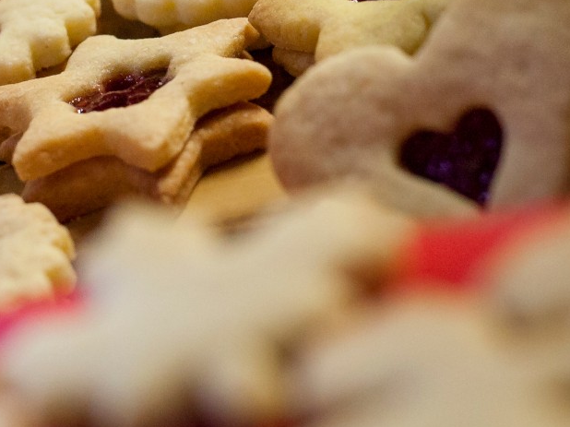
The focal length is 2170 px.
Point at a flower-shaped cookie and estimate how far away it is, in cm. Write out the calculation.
Location: (196, 317)
Opposite edges: (17, 394), (402, 224)
Apparent size = sqrt((402 - 17)^2 + (394 - 224)^2) = 421 px
True size ≈ 5.7 cm
Depth = focal length * true size / apparent size = 2170 * 5.7 / 421 = 29.4 cm
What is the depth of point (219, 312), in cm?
29.3
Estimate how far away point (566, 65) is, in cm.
34.8
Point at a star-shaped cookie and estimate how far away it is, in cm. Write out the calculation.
Location: (126, 99)
Opposite edges: (0, 124), (259, 65)
Apparent size = sqrt((259 - 0)^2 + (124 - 65)^2) = 266 px
True size ≈ 4.9 cm
Depth = focal length * true size / apparent size = 2170 * 4.9 / 266 = 40.0 cm
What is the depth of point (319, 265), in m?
0.294
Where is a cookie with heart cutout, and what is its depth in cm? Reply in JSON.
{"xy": [457, 107], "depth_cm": 36.0}
